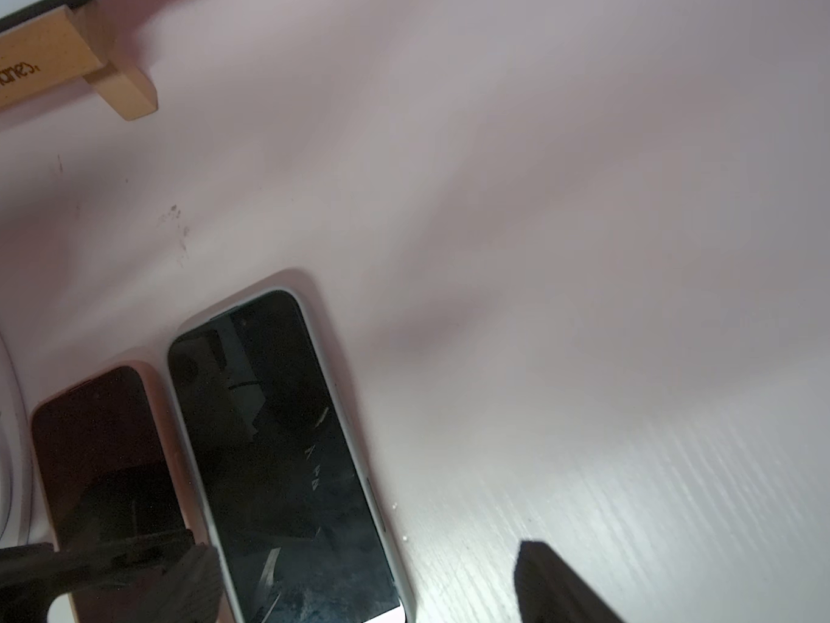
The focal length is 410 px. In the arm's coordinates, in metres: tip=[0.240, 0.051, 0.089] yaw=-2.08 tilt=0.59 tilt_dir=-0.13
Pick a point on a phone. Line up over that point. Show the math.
Phone: pixel (315, 584)
Spot straight below the gripper: (411, 479)
Error right in the picture ≈ -0.040 m
Error up in the picture ≈ -0.042 m
Picture right, in the arm's axes = (cos(yaw), sin(yaw)) = (cos(-2.08), sin(-2.08)) = (-0.487, -0.873)
Picture up, in the arm's axes = (-sin(yaw), cos(yaw)) = (0.873, -0.487)
Move = error right * picture right + error up * picture up = -0.040 * (-0.487, -0.873) + (-0.042) * (0.873, -0.487) = (-0.017, 0.055) m
Target = tip + move = (0.240, 0.051) + (-0.017, 0.055) = (0.223, 0.106) m
Length of the move = sqrt((-0.017)^2 + 0.055^2) = 0.058 m
Lined up to begin with (within 0.02 m)? 0.058 >= 0.02, so no
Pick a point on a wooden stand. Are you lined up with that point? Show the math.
Wooden stand: pixel (55, 49)
Spot straight below the gripper: (411, 479)
Error right in the picture ≈ -0.131 m
Error up in the picture ≈ 0.158 m
Picture right, in the arm's axes = (cos(yaw), sin(yaw)) = (cos(-2.08), sin(-2.08)) = (-0.487, -0.873)
Picture up, in the arm's axes = (-sin(yaw), cos(yaw)) = (0.873, -0.487)
Move = error right * picture right + error up * picture up = -0.131 * (-0.487, -0.873) + 0.158 * (0.873, -0.487) = (0.202, 0.037) m
Target = tip + move = (0.240, 0.051) + (0.202, 0.037) = (0.442, 0.088) m
Length of the move = sqrt(0.202^2 + 0.037^2) = 0.205 m
Lined up (within 0.02 m)? 0.205 >= 0.02, so no
